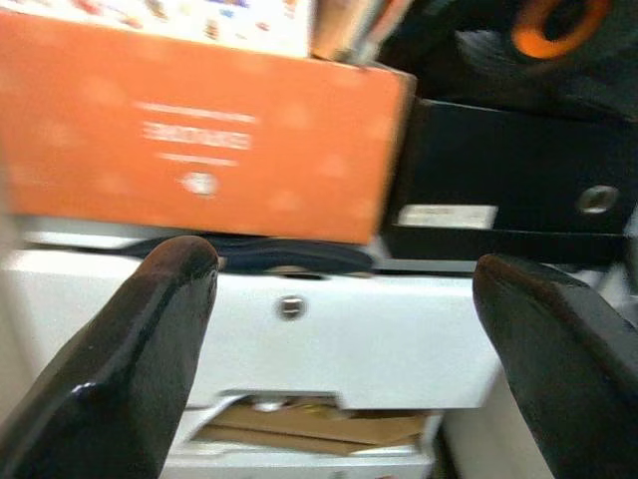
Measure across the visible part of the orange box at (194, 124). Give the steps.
Actual size ≈ 13.4 cm
Edges: (179, 226), (207, 47)
Size in the image = √((207 − 179)² + (226 − 47)²) = 181 px
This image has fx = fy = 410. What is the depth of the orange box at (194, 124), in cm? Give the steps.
Depth = focal length × actual size ÷ size in the image = 410 × 13.4 ÷ 181 = 30.4 cm
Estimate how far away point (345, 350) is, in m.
0.374
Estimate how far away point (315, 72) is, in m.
0.275
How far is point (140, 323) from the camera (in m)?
0.062
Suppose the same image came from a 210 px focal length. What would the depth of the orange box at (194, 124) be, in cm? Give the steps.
Depth = focal length × actual size ÷ size in the image = 210 × 13.4 ÷ 181 = 15.5 cm
